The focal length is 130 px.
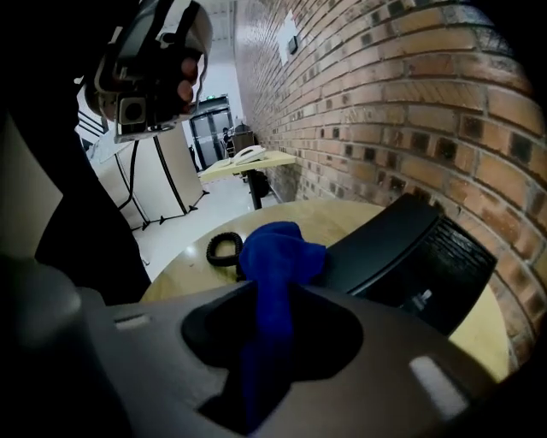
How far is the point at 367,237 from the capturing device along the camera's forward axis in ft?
0.355

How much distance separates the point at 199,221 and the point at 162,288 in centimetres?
189.5

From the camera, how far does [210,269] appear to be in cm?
18.6

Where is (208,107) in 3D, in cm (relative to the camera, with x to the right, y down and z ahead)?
(-232.9, -391.4, 345.0)

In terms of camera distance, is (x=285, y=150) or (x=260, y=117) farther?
(x=260, y=117)

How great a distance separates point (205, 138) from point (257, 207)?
4702 mm

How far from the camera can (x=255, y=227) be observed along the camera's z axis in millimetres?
264

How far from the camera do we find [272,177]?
6.127ft

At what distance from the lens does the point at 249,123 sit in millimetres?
2710

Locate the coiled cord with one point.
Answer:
[225, 249]

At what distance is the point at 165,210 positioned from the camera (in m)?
1.889

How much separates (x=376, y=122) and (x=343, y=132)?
6.00 inches

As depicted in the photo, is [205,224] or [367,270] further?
[205,224]

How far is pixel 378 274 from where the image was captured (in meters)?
0.081

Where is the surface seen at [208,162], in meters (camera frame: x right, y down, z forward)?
(-2.624, -2.190, 4.534)

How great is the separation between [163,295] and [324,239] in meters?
0.276

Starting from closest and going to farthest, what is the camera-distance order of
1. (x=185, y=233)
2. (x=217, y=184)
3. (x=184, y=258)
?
(x=184, y=258), (x=185, y=233), (x=217, y=184)

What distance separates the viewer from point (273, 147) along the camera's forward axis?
1.375 meters
